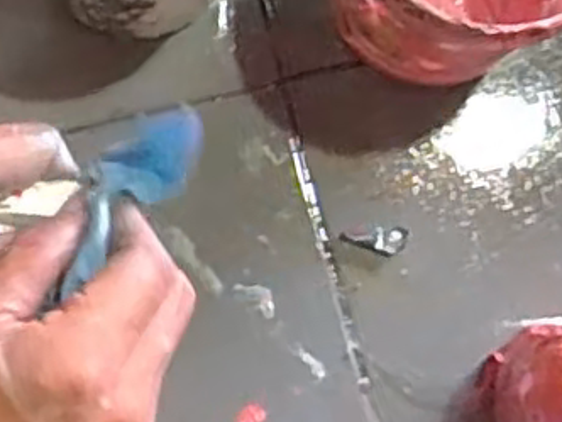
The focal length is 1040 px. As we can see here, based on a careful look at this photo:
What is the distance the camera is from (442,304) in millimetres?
549

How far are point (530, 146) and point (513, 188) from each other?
0.025 meters

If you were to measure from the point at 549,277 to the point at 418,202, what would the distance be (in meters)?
0.075

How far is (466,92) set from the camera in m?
0.561

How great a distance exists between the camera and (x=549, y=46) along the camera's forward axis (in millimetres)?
569

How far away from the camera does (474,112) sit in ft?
1.844

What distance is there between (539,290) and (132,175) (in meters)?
0.270

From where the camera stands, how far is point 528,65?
56.8cm

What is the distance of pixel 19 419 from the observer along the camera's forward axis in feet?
0.958

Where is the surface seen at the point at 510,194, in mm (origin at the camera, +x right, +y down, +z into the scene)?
(121, -10, 561)

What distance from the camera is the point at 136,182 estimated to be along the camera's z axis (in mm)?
356

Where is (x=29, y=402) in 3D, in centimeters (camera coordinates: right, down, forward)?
(-7.0, 5.3, 29.1)

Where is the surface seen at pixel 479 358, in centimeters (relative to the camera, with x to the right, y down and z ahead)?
(9.9, 7.3, 53.9)

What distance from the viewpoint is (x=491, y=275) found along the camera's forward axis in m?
0.552

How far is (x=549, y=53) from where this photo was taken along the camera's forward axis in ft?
1.866
